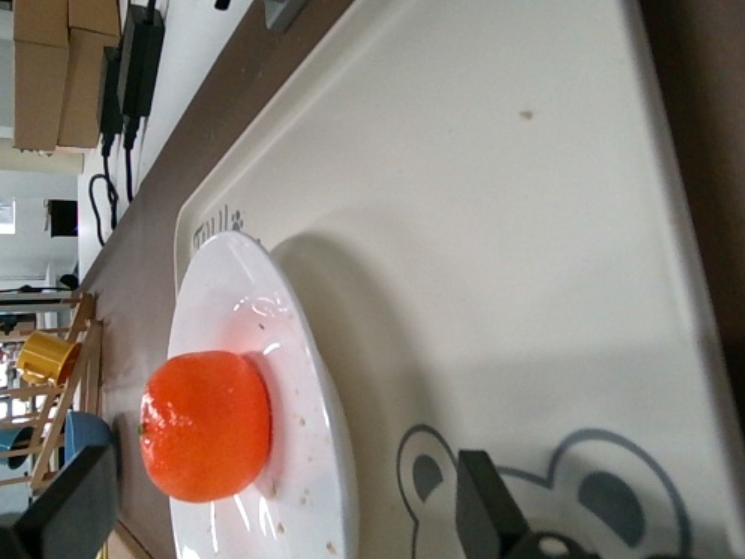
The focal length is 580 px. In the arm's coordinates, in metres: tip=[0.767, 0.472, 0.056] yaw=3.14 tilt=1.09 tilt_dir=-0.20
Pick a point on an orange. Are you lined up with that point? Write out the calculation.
Orange: at (203, 414)
Going straight down, the gripper lands at: (437, 437)
Gap right in the picture ≈ -0.106 m
Gap up in the picture ≈ -0.006 m (measured parallel to the ground, though from here the point appears above the landing spot)
Picture right, in the arm's axes = (cos(yaw), sin(yaw)) = (cos(3.14), sin(3.14)) = (-1.000, 0.002)
Picture up, in the arm's axes = (-sin(yaw), cos(yaw)) = (-0.002, -1.000)
Move = gap right × picture right + gap up × picture up = -0.106 × (-1.000, 0.002) + (-0.006) × (-0.002, -1.000) = (0.106, 0.006) m
New position = tip + move = (0.767, 0.472) + (0.106, 0.006) = (0.873, 0.478) m
Length of the move = √(0.106² + 0.006²) = 0.106 m
Lined up (within 0.02 m)? 0.106 ≥ 0.02, so no
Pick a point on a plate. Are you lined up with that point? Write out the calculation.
Plate: at (273, 544)
Going straight down, the gripper lands at: (437, 437)
Gap right in the picture ≈ -0.123 m
Gap up in the picture ≈ -0.078 m
Picture right, in the arm's axes = (cos(yaw), sin(yaw)) = (cos(3.14), sin(3.14)) = (-1.000, 0.002)
Picture up, in the arm's axes = (-sin(yaw), cos(yaw)) = (-0.002, -1.000)
Move = gap right × picture right + gap up × picture up = -0.123 × (-1.000, 0.002) + (-0.078) × (-0.002, -1.000) = (0.123, 0.078) m
New position = tip + move = (0.767, 0.472) + (0.123, 0.078) = (0.890, 0.550) m
Length of the move = √(0.123² + 0.078²) = 0.146 m
Lined up (within 0.02 m)? 0.146 ≥ 0.02, so no
